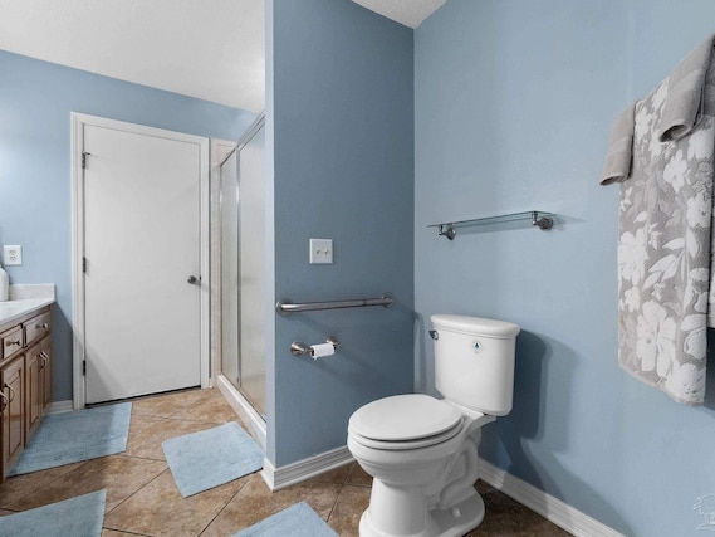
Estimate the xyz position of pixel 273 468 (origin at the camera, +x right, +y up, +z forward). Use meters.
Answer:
(-0.37, -0.89, 1.55)

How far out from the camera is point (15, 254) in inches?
86.6

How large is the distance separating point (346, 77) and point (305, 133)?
39 cm

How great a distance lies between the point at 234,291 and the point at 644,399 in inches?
89.8

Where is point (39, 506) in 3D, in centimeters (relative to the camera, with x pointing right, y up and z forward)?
(-129, -96, 142)

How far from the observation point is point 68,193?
7.63ft

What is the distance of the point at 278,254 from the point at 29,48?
85.7 inches

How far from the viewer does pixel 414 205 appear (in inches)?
77.1

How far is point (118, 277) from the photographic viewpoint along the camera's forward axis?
246 cm

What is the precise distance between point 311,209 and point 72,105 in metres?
2.00

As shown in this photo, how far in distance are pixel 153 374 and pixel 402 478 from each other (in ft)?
7.20

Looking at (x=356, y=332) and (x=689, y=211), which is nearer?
(x=689, y=211)

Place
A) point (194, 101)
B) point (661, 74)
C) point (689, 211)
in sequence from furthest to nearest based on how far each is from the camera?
point (194, 101) > point (661, 74) > point (689, 211)

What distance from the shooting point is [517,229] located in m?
1.44

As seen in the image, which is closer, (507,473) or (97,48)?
(507,473)

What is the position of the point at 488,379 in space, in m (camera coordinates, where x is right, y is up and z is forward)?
(0.50, -0.43, 1.33)

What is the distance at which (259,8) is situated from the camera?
72.2 inches

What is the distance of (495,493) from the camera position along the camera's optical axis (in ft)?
4.91

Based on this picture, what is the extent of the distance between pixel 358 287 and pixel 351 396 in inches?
21.9

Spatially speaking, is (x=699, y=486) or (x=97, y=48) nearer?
(x=699, y=486)

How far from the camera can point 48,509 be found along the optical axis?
4.59ft

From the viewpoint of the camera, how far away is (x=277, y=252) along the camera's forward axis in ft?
5.10

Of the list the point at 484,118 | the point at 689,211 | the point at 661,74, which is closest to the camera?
the point at 689,211
